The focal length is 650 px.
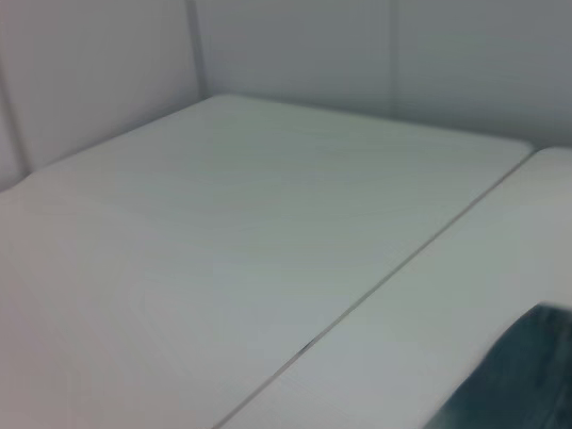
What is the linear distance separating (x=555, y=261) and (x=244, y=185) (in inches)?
15.61

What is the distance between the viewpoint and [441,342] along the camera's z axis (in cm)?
54.3

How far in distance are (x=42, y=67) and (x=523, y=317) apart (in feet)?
2.544

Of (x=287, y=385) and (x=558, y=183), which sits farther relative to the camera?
(x=558, y=183)

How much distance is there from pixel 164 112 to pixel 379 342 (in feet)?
2.522

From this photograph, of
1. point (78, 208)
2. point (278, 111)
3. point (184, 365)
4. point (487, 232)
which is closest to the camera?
point (184, 365)

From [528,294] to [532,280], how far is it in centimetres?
2.2

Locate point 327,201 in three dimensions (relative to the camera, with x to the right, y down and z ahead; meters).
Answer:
(0.051, -0.016, 0.790)

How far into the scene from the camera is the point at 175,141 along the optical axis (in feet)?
3.431

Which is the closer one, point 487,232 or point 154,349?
point 154,349

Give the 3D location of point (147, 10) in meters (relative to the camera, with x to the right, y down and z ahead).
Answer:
(-0.234, -0.346, 1.107)

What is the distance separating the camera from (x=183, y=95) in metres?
1.217

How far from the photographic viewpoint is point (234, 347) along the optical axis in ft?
1.849

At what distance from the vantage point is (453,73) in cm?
94.7

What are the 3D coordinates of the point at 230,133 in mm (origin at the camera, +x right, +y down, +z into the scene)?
(-89, -130, 1044)

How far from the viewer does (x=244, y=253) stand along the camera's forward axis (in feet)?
2.302

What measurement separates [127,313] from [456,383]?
31.3 cm

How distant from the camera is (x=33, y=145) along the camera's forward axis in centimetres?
99.5

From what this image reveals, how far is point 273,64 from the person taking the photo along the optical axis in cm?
114.0

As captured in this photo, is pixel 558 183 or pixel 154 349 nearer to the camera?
pixel 154 349

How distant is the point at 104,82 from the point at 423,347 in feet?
2.461

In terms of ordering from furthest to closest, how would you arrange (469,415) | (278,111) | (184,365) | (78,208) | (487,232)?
(278,111)
(78,208)
(487,232)
(184,365)
(469,415)

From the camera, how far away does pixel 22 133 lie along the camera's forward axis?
0.977m
